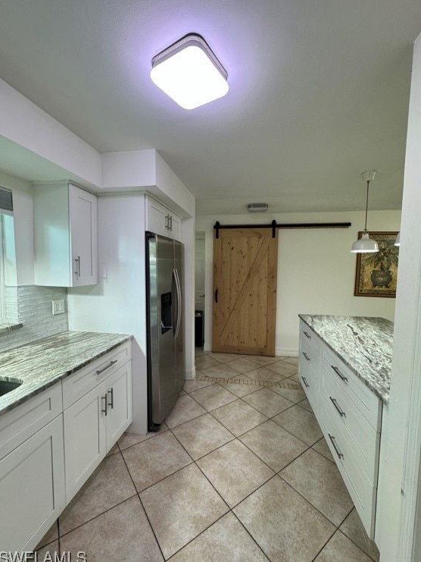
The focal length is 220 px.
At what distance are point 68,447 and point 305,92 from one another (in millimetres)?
2339

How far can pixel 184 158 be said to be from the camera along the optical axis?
1.90m

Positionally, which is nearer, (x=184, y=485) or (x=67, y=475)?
(x=67, y=475)

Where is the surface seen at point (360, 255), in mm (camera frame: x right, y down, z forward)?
(2435, -402, 3604)

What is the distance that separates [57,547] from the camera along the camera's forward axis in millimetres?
1162

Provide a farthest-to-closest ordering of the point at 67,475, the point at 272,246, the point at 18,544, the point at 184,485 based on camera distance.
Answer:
the point at 272,246 → the point at 184,485 → the point at 67,475 → the point at 18,544

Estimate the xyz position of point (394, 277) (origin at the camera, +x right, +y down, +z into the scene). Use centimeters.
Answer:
(294, -6, 352)

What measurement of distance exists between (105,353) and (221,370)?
2065 mm

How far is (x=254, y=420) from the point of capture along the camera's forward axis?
7.12 feet

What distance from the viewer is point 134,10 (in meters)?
0.81

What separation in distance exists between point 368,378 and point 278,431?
1.23 metres

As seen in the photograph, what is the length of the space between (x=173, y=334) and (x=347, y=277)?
3.08 meters

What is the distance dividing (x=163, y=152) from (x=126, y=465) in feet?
7.99

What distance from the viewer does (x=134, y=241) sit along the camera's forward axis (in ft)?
6.33

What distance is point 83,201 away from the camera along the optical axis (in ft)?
6.02

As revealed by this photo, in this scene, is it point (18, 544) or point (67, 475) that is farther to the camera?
point (67, 475)

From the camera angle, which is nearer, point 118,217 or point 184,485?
point 184,485

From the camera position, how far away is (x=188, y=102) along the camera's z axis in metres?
1.08

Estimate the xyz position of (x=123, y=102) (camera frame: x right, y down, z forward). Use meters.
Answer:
(-0.49, -0.99, 1.26)

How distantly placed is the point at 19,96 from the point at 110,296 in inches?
54.4

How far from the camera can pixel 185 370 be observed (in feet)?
9.79

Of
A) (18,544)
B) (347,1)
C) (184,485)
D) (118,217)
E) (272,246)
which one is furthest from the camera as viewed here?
(272,246)

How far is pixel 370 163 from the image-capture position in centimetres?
197
